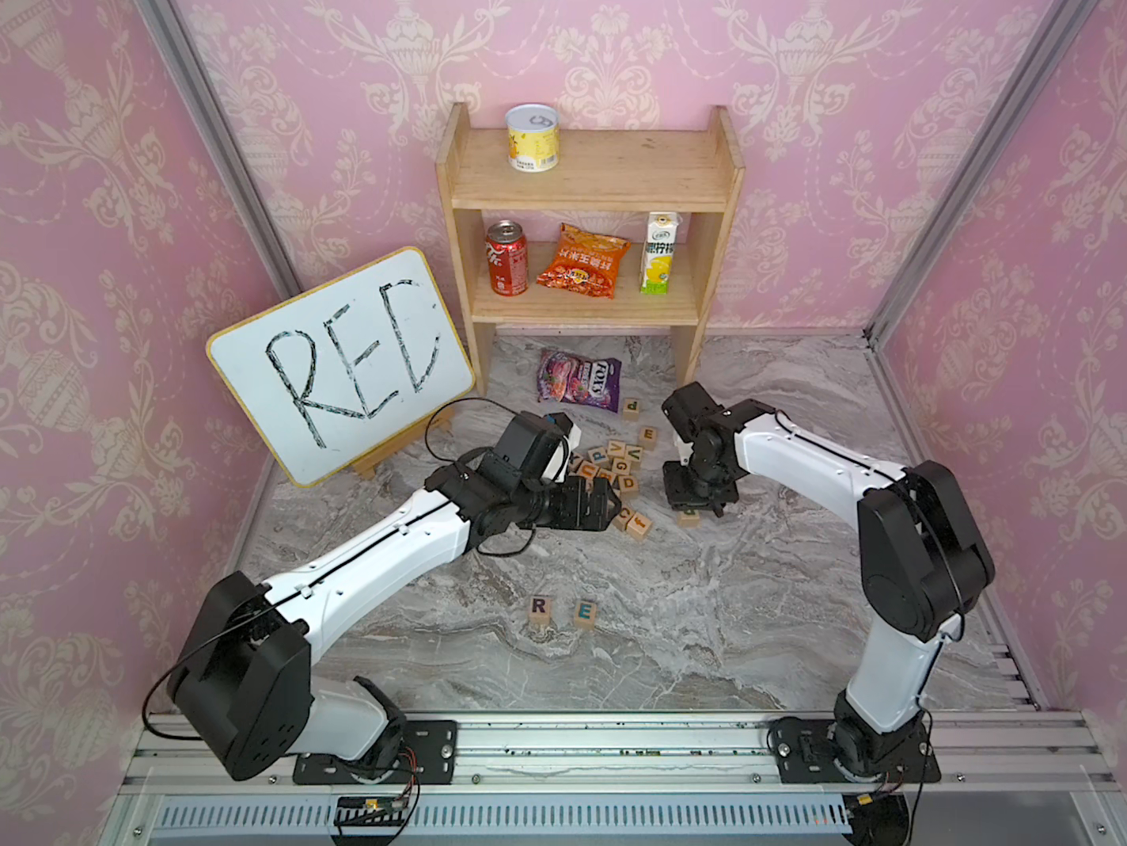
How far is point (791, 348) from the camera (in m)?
1.21
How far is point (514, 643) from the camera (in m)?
0.84
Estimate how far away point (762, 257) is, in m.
1.11
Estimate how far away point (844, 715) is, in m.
0.68
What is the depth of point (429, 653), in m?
0.84
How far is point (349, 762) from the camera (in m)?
0.62
